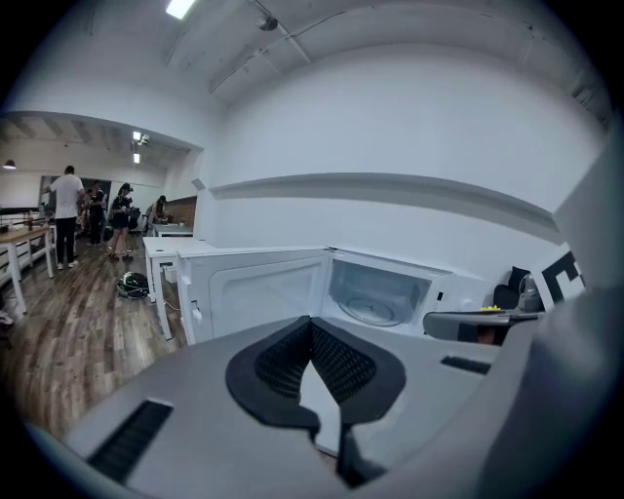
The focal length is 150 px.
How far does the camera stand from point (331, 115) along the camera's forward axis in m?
0.986

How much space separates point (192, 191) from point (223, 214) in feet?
3.389

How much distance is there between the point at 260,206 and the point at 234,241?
630 mm

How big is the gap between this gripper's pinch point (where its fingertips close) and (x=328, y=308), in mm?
388

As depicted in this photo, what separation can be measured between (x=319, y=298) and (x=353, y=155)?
3.263 feet

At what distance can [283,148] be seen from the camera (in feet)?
4.009

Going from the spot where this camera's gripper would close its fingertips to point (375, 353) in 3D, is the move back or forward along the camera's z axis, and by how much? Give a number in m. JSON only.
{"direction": "back", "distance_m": 0.049}

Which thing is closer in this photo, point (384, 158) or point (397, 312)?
point (397, 312)

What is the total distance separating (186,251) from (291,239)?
1248mm

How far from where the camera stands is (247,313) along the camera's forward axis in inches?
8.76

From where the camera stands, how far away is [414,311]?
384 millimetres

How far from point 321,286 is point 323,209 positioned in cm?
92.0

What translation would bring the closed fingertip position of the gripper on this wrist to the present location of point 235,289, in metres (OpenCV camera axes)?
(-0.120, 0.009, 0.087)

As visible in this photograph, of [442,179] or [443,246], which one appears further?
[443,246]

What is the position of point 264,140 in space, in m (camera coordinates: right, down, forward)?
(-0.508, -1.147, 1.338)

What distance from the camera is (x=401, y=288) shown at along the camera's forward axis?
0.572 metres

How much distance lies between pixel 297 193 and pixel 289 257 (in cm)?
118.7

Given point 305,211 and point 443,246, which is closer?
point 443,246

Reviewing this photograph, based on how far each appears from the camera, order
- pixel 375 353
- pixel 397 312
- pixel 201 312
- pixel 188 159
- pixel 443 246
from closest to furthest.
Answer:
1. pixel 375 353
2. pixel 201 312
3. pixel 397 312
4. pixel 443 246
5. pixel 188 159

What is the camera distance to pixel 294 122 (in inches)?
45.40

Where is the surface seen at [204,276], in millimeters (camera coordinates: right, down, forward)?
(-131, 35, 154)

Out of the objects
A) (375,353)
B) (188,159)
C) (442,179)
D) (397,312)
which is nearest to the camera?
(375,353)

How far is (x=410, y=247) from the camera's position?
3.025 ft

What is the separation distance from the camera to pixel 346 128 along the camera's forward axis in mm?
937

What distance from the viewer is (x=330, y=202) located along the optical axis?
119.5cm

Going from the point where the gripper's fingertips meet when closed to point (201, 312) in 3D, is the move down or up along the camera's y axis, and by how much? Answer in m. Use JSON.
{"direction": "down", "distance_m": 0.031}

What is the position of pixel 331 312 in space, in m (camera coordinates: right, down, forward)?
(0.063, 0.208, 0.447)
